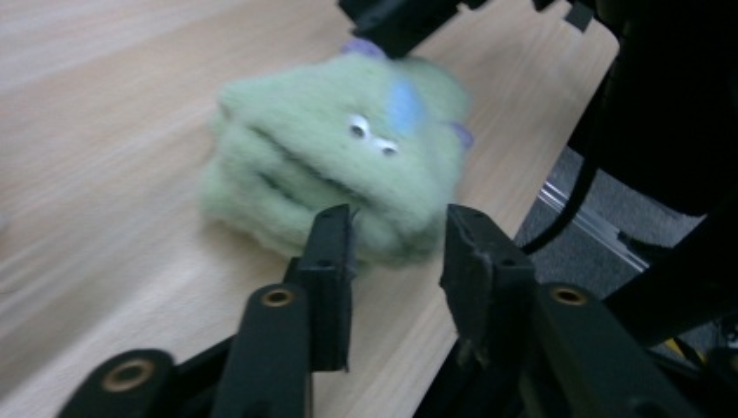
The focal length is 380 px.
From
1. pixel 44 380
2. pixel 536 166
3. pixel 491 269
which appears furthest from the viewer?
pixel 536 166

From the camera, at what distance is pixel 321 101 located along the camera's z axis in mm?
114

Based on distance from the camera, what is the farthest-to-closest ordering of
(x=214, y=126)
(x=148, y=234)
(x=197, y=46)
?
(x=197, y=46) > (x=214, y=126) > (x=148, y=234)

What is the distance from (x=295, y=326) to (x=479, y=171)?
155 mm

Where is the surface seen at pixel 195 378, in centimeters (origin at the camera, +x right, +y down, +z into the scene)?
(-2.9, 2.8, 6.3)

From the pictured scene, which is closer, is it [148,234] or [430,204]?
[430,204]

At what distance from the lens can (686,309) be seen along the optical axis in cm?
30.9

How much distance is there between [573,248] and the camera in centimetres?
110.2

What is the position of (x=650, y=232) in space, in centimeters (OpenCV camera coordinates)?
(93.2, 7.7, 124.4)

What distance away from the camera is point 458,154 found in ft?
0.46

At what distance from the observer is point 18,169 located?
12.8cm

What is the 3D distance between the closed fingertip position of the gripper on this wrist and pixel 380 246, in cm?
0.8

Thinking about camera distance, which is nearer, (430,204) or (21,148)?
(430,204)

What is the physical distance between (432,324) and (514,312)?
7.2 cm

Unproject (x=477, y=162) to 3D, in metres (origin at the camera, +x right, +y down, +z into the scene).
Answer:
(0.057, -0.024, 0.198)

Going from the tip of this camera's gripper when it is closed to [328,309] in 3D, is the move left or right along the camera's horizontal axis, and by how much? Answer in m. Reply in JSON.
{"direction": "left", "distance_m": 0.017}

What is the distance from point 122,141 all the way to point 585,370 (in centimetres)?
16.4

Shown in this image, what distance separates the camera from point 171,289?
4.83 inches

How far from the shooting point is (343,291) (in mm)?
76

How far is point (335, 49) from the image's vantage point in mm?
213

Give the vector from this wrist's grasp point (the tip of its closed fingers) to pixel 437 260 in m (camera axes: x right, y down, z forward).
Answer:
(0.019, 0.014, 0.045)

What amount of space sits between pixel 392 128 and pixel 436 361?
0.08 metres

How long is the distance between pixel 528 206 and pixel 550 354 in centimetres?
14.2

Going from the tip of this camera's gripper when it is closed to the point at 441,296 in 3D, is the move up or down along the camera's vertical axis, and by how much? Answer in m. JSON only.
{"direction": "down", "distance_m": 0.027}

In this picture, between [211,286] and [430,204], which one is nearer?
[430,204]

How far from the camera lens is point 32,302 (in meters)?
0.11

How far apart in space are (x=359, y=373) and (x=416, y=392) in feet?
0.07
